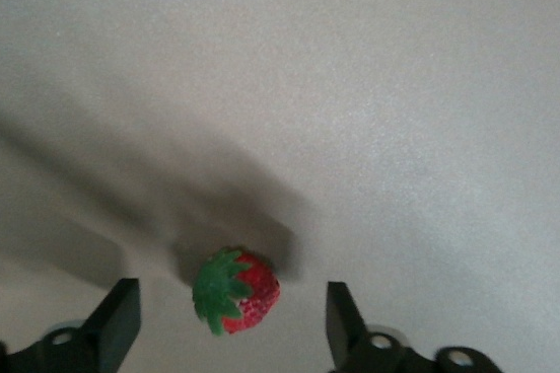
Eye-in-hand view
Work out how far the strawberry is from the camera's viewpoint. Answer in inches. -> 5.9 inches.
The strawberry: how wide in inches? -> 1.3 inches.
